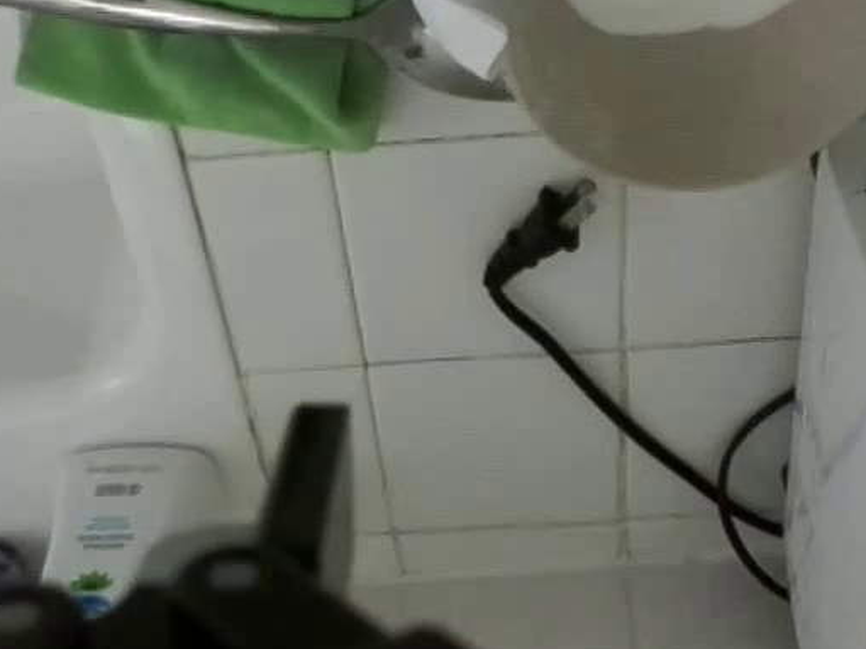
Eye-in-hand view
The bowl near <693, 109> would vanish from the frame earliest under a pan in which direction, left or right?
left
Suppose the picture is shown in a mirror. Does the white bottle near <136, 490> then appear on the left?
no
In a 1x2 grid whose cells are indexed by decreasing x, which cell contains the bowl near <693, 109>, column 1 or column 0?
column 0
